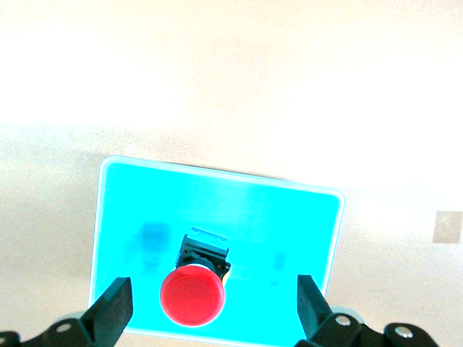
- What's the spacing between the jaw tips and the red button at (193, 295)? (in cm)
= 1.6
